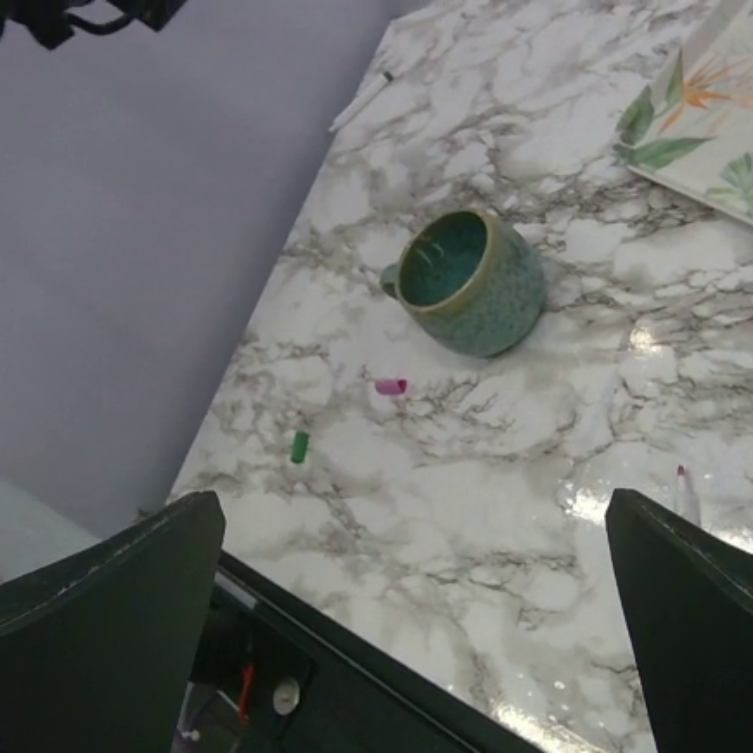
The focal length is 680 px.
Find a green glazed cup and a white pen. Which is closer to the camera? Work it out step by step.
Green glazed cup: at (487, 298), depth ≈ 49.1 cm
White pen: at (362, 99), depth ≈ 86.5 cm
Depths: 49.1 < 86.5
Closer to the camera: green glazed cup
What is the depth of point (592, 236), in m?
0.540
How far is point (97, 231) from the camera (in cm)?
72.9
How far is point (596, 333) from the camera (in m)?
0.504
